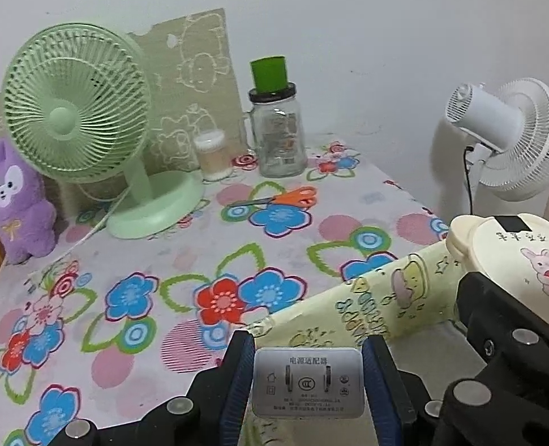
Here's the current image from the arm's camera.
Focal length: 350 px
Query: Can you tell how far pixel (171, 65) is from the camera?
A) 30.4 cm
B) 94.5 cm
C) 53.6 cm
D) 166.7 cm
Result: C
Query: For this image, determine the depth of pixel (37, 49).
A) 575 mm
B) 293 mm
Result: B
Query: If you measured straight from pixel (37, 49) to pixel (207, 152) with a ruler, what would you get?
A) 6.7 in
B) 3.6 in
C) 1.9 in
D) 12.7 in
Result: D
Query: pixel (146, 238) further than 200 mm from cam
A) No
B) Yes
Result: B
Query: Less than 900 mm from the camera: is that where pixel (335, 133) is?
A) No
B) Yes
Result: B
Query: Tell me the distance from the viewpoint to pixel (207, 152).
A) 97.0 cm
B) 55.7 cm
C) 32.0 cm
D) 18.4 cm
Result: B
